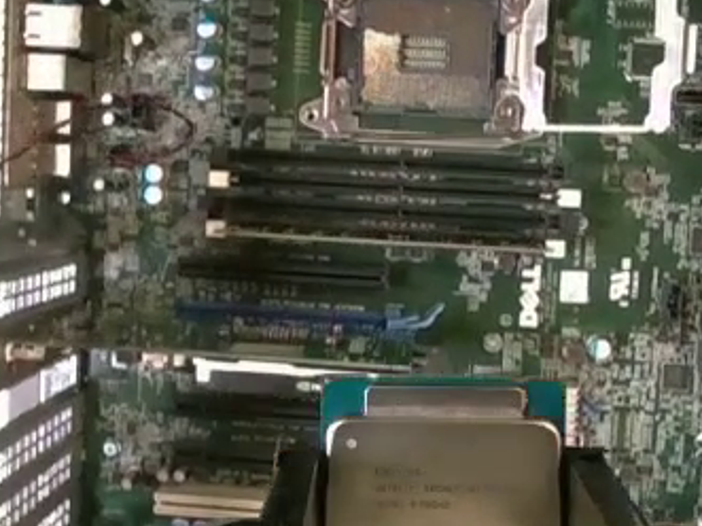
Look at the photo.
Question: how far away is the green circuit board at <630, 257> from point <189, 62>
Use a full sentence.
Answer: The Euclidean distance from point <189, 62> to the green circuit board at <630, 257> measures 8.1 in.

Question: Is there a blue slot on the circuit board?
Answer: Yes, there is.

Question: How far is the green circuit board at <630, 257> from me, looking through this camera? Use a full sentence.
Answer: The distance between the camera and the green circuit board at <630, 257> comes out to 13.8 in.

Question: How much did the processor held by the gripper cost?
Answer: Can't tell from the photo.

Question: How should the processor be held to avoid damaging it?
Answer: By its edges, without touching the contacts.

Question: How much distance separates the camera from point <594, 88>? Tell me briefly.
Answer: Point <594, 88> appears at a camera distance of 13.6 in.

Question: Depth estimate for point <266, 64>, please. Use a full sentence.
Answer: Seen from the camera, point <266, 64> lies at a depth of 13.8 in.

